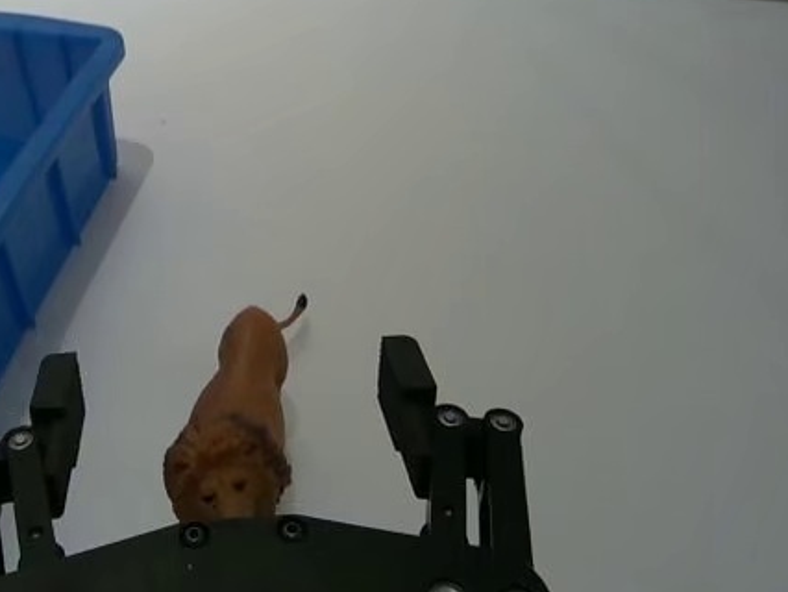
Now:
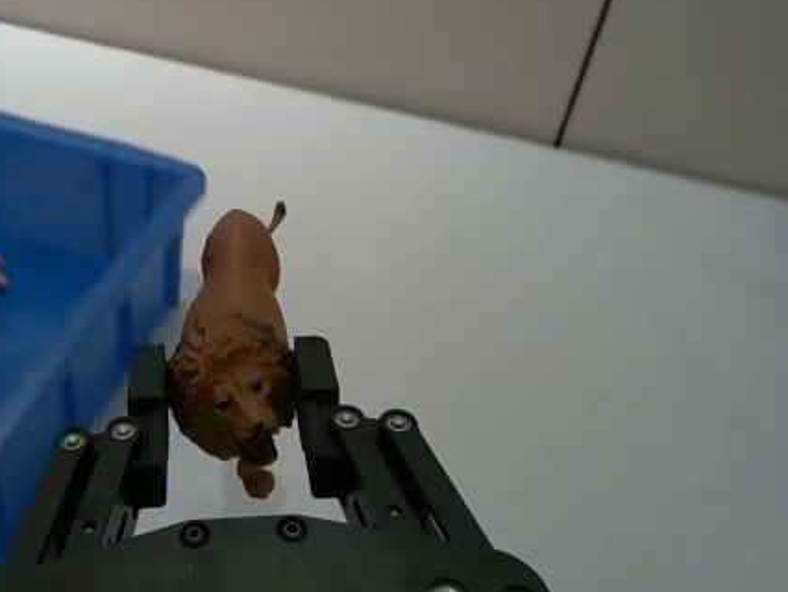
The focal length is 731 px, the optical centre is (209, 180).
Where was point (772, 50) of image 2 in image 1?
out of view
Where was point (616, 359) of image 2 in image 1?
[553, 169]
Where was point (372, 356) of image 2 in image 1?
[315, 197]
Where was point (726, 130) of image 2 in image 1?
out of view
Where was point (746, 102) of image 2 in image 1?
out of view
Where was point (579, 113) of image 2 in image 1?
out of view
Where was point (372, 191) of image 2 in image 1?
[304, 38]
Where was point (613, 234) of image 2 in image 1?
[547, 49]
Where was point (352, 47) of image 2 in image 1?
out of view
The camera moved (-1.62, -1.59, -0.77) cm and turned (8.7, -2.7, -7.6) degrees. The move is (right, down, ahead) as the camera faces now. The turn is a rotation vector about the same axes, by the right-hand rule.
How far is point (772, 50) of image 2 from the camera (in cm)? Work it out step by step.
In image 1: out of view, so can't triangulate
Depth ≈ 44.2 cm
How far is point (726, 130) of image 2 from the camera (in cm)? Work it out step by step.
In image 1: out of view, so can't triangulate
Depth ≈ 47.8 cm
